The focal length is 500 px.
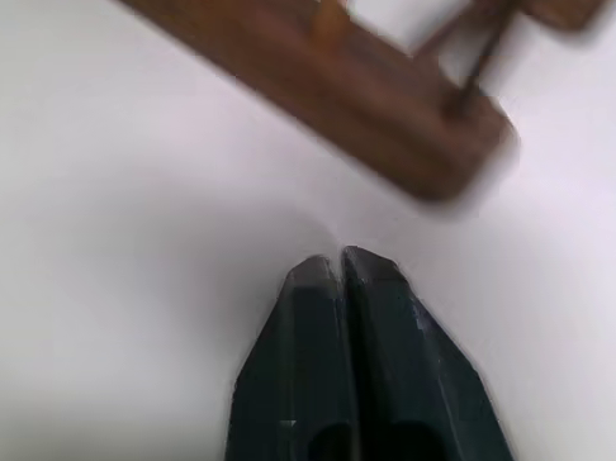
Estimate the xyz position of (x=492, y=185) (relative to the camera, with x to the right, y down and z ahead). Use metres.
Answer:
(0.048, -0.012, 0.133)

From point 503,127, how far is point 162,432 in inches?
3.99

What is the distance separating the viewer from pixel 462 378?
0.064 metres

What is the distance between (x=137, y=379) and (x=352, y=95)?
7.9 centimetres

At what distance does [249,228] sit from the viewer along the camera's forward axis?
0.115 m

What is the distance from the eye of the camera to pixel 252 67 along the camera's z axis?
13.2 cm

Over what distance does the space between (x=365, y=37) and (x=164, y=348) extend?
0.087 metres

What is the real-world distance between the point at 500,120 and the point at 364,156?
33 millimetres

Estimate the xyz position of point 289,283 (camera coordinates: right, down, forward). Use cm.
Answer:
(-0.3, 0.8, 8.0)

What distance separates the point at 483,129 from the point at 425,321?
66 millimetres

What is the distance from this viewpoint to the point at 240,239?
11.3cm

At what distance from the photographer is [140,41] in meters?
0.143

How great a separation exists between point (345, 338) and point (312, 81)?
0.249 feet

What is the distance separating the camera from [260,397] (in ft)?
0.201

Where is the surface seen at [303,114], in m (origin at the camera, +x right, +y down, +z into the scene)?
(-0.001, -0.030, 0.132)

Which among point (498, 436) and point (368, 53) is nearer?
point (498, 436)

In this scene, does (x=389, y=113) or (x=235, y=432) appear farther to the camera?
(x=389, y=113)

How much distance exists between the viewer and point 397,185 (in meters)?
0.129

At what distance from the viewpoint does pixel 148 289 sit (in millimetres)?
105

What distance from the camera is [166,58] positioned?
0.142 m

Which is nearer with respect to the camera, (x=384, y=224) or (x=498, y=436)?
(x=498, y=436)
